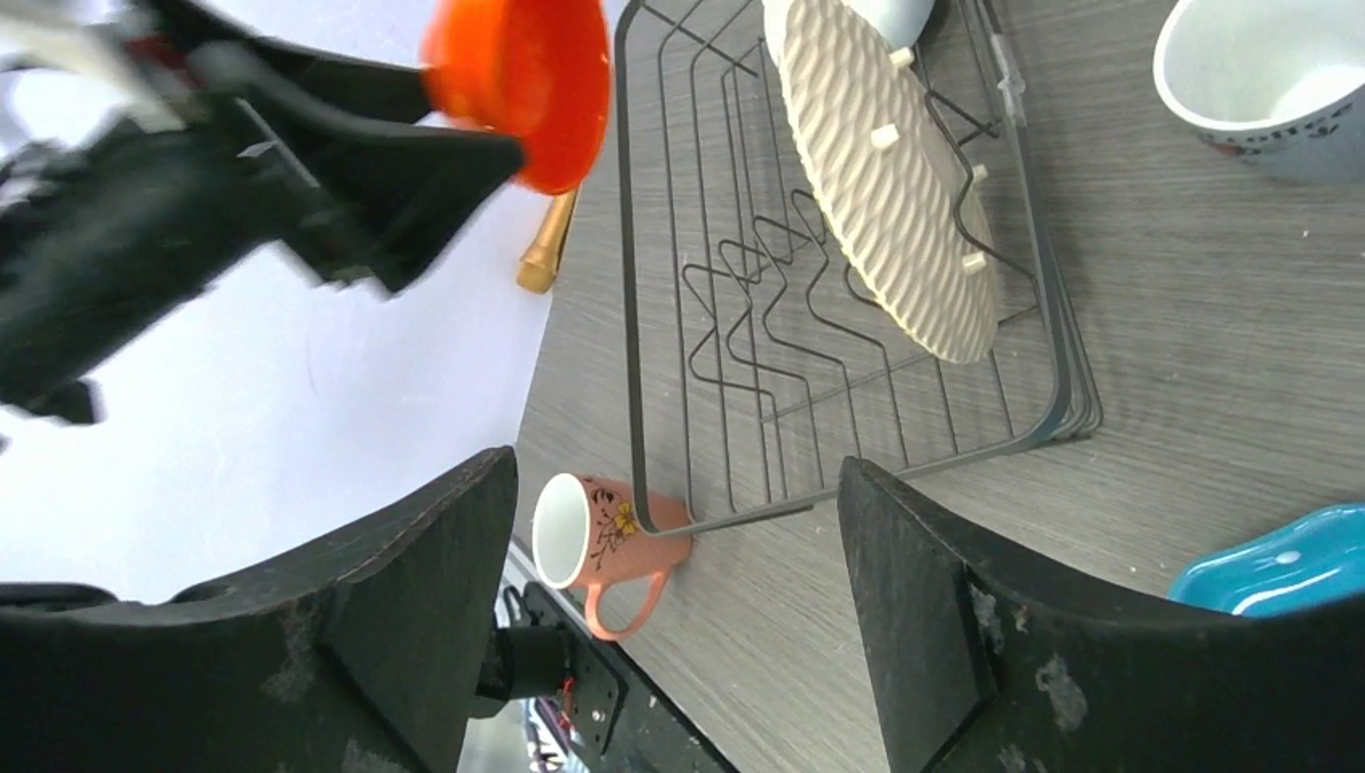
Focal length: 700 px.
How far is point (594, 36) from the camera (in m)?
0.323
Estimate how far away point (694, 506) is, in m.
0.548
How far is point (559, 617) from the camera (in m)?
0.666
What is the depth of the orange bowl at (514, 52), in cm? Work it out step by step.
Real span ≈ 8.2 cm
Edge pixels: (430, 97), (609, 97)
Span in the image = 609 - 430 = 179 px
Distance = focal length * real span / span in the image = 700 * 8.2 / 179 = 32.1 cm
